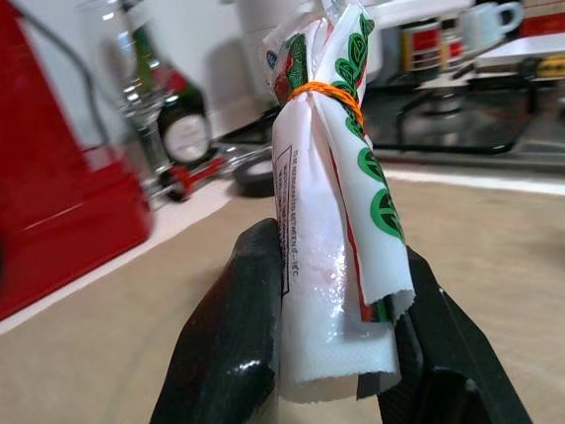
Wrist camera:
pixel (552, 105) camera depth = 36.5 centimeters.
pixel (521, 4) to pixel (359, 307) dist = 96.7 centimeters.
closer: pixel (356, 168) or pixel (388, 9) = Pixel (356, 168).
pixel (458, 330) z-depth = 6.3 centimeters.
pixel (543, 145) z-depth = 30.1 centimeters.
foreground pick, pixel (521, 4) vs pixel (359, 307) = Pixel (359, 307).
